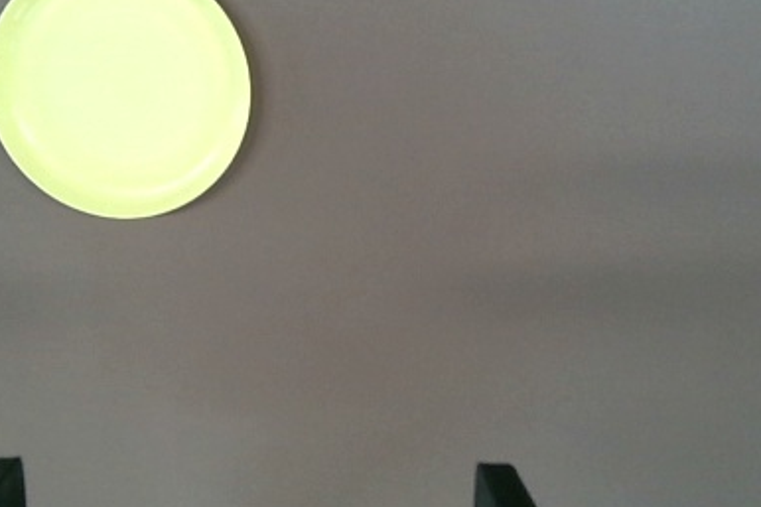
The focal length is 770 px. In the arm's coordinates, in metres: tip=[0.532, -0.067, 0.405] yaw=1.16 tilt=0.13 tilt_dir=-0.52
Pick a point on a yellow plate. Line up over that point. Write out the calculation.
Yellow plate: at (117, 81)
Where the gripper would land: (295, 151)
Gap right in the picture ≈ -0.128 m
Gap up in the picture ≈ 0.052 m
Picture right, in the arm's axes = (cos(yaw), sin(yaw)) = (cos(1.16), sin(1.16)) = (0.399, 0.917)
Picture up, in the arm's axes = (-sin(yaw), cos(yaw)) = (-0.917, 0.399)
Move = gap right × picture right + gap up × picture up = -0.128 × (0.399, 0.917) + 0.052 × (-0.917, 0.399) = (-0.099, -0.097) m
New position = tip + move = (0.532, -0.067) + (-0.099, -0.097) = (0.433, -0.164) m
Length of the move = √((-0.099)² + (-0.097)²) = 0.139 m
Already lined up (within 0.02 m)? 0.139 ≥ 0.02, so no
